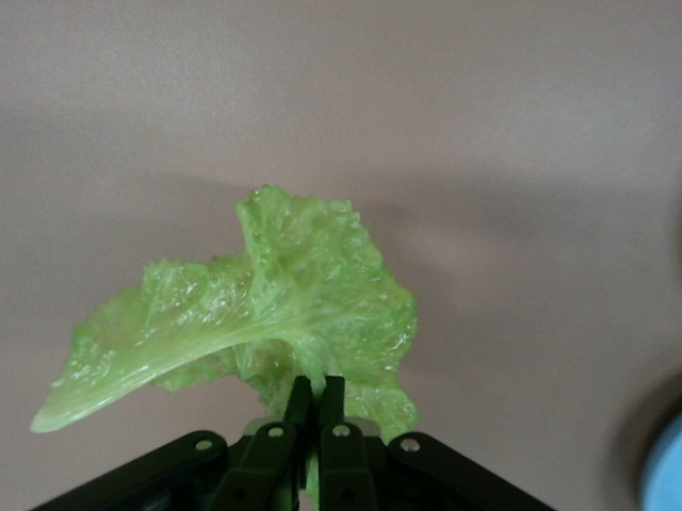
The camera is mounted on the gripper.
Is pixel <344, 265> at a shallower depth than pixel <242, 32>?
Yes
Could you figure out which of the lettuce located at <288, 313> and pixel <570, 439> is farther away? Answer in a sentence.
That's pixel <570, 439>.
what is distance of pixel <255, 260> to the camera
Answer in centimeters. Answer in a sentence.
It's about 16.1 cm away.
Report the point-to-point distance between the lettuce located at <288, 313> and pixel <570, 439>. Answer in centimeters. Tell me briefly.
Just about 26.3 cm.
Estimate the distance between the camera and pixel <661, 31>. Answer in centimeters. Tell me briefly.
Somewhere near 22.8 cm.
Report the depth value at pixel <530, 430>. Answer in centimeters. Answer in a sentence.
That's 30.0 cm.
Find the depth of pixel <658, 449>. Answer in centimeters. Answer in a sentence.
It's 28.8 cm away.
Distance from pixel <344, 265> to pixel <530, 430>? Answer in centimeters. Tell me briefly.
22.6 cm
